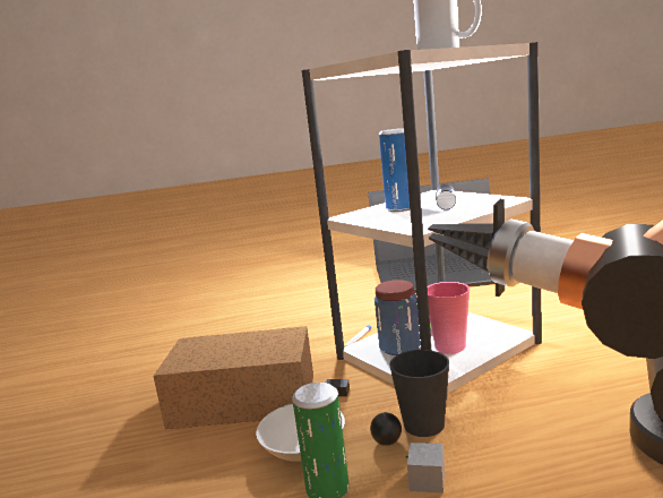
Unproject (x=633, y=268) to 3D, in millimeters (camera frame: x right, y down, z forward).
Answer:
(287, 19, 516)

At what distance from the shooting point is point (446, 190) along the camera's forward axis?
0.881 metres

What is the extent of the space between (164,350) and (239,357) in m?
0.350

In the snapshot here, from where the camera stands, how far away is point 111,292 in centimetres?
154.9

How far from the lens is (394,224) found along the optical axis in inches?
32.85

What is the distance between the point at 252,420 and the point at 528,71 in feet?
2.239

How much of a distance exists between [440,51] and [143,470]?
692mm

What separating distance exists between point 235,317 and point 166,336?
155 mm

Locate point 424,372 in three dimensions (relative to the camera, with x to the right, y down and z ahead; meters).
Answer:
(0.134, 0.178, 0.784)

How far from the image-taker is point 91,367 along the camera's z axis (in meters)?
1.086

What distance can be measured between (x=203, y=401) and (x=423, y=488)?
0.355 m

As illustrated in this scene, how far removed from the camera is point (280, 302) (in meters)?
1.313

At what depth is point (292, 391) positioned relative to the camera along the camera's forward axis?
2.670 ft

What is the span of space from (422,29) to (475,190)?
0.669 metres

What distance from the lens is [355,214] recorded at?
93.8 centimetres

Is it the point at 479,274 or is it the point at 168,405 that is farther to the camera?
the point at 479,274

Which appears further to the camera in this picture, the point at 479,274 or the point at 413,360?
the point at 479,274

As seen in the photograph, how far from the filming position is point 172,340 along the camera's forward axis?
1170 mm

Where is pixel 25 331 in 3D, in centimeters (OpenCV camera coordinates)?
(-73.7, 19.8, 132.8)

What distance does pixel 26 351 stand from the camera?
120.4cm
